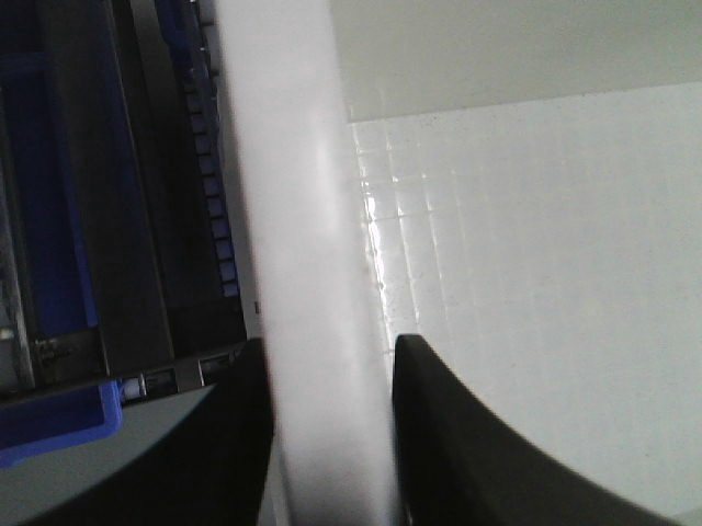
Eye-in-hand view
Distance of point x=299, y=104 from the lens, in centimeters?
8.1
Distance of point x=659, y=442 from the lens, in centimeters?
33.1
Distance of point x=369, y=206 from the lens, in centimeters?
31.7
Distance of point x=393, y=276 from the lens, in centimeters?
31.7
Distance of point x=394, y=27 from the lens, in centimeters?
18.2
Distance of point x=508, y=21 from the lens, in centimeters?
20.4
